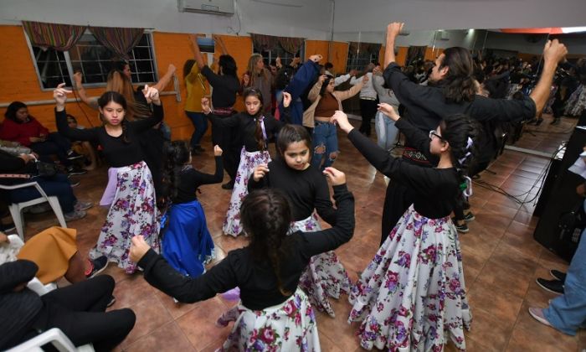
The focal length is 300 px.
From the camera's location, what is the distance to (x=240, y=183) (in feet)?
10.4

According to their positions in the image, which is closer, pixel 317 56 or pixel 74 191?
pixel 317 56

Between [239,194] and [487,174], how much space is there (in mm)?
4359

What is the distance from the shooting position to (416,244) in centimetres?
175

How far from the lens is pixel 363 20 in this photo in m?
7.52

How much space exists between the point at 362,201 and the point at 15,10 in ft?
17.7

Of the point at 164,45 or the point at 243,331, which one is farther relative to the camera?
the point at 164,45

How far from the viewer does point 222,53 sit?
633 centimetres

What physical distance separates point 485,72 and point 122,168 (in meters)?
6.84

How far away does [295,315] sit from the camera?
1412 millimetres

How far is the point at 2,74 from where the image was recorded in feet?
13.8

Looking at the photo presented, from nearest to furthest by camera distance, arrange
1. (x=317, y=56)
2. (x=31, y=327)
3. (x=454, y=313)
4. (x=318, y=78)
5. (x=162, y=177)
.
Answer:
(x=31, y=327), (x=454, y=313), (x=162, y=177), (x=317, y=56), (x=318, y=78)

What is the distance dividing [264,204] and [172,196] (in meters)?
1.42

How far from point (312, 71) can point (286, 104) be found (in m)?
0.77

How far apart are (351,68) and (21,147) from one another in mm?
7556

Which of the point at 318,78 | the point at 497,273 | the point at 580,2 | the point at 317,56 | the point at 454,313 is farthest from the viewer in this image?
the point at 580,2

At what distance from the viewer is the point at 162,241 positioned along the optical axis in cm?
240

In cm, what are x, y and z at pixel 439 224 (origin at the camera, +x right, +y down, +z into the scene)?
(85, 28, 173)

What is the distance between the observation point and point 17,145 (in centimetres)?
338

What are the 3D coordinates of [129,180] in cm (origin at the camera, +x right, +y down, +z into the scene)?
(-142, 4, 259)

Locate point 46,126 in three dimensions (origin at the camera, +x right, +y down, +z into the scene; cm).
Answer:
(-394, -78, 475)

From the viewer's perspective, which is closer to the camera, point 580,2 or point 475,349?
point 475,349

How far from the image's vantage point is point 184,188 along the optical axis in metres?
2.32
